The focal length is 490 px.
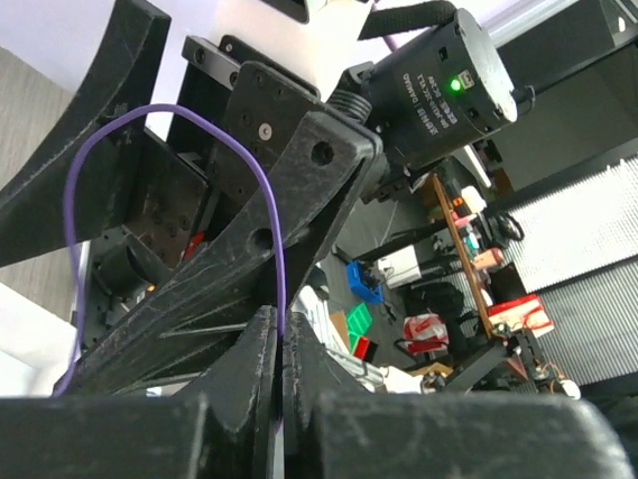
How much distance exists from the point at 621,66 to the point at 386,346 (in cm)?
295.2

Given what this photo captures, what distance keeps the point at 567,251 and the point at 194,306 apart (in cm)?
412.6

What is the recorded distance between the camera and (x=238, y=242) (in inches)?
5.99

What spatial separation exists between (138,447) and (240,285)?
0.133 meters

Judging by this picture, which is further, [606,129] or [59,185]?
[606,129]

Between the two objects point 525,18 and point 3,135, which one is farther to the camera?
point 525,18

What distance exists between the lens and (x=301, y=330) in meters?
0.115

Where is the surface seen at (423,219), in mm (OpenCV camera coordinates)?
(1018, -196, 4877)

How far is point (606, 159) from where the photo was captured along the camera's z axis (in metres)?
3.781

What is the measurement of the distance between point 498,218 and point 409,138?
341.8 cm

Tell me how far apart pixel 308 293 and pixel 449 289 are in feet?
10.934

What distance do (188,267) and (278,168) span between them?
0.042 m

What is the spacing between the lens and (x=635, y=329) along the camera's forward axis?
3.468 metres

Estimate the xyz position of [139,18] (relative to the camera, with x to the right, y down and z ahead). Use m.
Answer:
(-0.066, -0.081, 0.174)

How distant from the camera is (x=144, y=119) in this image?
196 millimetres

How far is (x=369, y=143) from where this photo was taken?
15.3 cm

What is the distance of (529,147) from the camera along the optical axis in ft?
13.865

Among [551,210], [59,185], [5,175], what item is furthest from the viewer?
[551,210]

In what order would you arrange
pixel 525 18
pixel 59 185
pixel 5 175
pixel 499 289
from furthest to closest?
pixel 499 289 → pixel 525 18 → pixel 5 175 → pixel 59 185

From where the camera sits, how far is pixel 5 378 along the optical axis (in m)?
0.425

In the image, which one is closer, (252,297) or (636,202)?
(252,297)

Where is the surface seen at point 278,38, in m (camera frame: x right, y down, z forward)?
(-0.015, -0.071, 0.171)

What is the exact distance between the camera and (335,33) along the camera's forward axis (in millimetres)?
165
